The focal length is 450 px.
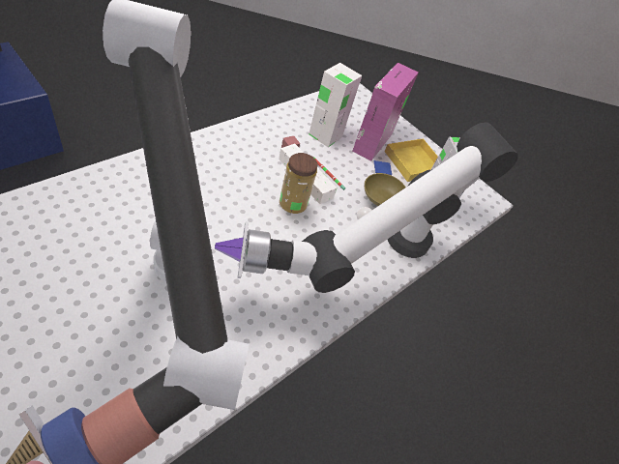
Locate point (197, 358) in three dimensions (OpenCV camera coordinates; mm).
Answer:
(-111, 125, 443)

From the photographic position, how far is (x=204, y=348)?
0.45m

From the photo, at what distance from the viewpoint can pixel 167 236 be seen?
45.7 centimetres

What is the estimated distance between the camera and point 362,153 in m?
1.26

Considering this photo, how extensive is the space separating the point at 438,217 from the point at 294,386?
914 mm

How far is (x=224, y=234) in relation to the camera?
1.00 m

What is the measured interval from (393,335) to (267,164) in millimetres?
971

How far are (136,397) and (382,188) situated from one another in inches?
35.05

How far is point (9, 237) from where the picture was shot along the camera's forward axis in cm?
89.2

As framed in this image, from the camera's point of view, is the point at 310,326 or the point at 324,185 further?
the point at 324,185

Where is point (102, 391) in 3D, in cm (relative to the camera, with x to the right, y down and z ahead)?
(-34.6, 26.7, 74.7)

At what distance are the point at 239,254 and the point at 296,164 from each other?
0.896ft

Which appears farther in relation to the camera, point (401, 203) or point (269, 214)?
point (269, 214)

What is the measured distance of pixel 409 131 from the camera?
1395 millimetres

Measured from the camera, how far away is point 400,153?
1.31 m

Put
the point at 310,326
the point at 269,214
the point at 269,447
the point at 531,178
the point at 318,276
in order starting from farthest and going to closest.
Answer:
the point at 531,178 > the point at 269,447 > the point at 269,214 > the point at 310,326 > the point at 318,276

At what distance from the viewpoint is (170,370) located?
17.12 inches
